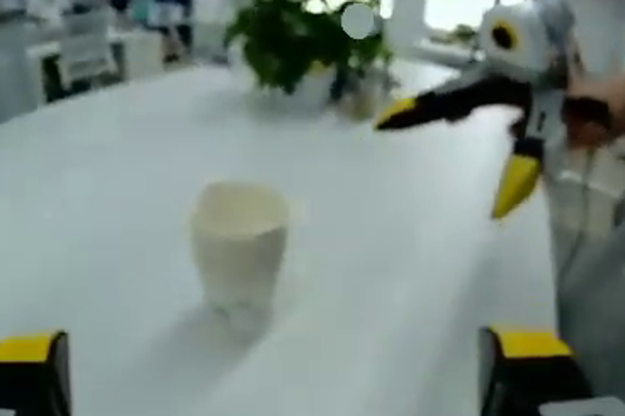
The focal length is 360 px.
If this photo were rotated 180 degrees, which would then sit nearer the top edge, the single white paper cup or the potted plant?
The single white paper cup
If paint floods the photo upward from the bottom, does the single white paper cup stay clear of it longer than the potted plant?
No
